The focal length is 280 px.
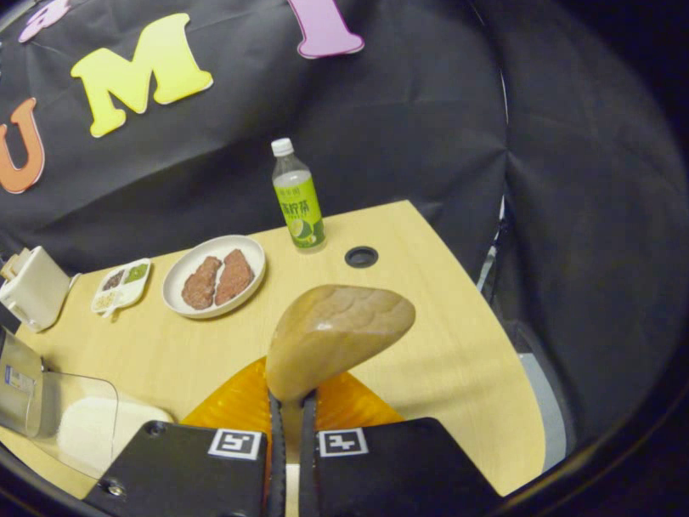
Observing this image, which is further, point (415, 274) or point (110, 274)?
point (110, 274)

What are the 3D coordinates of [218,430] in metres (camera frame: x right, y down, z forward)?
(-0.035, 0.062, 0.062)

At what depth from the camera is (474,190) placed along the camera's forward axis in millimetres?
743

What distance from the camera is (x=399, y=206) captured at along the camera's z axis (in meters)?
0.56

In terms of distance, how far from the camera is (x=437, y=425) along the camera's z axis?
72 mm

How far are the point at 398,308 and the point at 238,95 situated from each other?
640 mm

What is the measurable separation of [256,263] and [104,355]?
36.0cm

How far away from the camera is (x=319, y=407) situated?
93mm

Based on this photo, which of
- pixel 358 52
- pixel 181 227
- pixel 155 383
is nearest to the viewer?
pixel 155 383

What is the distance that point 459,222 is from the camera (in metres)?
0.82

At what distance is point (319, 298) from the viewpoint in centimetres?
8.4

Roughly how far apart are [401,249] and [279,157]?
0.26 m

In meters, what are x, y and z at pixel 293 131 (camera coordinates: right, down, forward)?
(-0.109, -0.344, 0.580)

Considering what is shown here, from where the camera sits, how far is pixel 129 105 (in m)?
0.40

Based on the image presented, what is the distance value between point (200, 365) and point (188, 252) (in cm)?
28.2

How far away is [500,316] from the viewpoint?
97.8 cm
